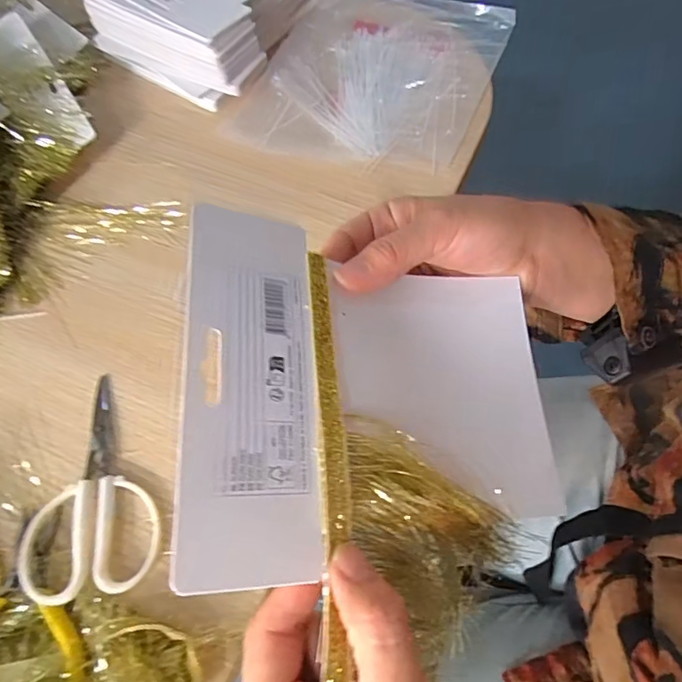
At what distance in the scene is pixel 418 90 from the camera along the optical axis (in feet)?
1.665

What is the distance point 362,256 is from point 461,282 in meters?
0.064

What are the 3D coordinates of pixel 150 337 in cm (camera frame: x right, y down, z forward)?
(-14.2, -0.4, 41.9)

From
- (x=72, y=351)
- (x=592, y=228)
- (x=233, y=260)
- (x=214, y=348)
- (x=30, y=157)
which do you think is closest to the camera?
(x=214, y=348)

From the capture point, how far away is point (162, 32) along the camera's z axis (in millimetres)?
490

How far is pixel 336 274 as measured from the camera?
26.1 centimetres

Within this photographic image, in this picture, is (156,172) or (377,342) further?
(156,172)

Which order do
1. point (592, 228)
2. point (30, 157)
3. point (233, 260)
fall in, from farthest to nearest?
point (30, 157)
point (592, 228)
point (233, 260)

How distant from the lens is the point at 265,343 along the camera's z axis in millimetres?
234

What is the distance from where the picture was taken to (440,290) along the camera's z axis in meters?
0.290

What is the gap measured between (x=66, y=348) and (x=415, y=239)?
11.49 inches

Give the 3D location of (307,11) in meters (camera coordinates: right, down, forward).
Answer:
(-0.032, -0.336, 0.548)

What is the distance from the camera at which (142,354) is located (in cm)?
41.2

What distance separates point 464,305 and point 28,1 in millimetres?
568

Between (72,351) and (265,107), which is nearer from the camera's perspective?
(72,351)

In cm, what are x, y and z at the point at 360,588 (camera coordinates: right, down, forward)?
(0.7, 8.8, 19.4)

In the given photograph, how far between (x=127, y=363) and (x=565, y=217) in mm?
319

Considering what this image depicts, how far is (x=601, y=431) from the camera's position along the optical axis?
50.5cm

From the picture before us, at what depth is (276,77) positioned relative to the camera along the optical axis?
0.518m

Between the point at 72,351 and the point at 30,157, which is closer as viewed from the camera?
the point at 72,351

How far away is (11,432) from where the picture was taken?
0.397m

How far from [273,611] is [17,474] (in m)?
0.262

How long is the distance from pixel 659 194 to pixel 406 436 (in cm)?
170.2
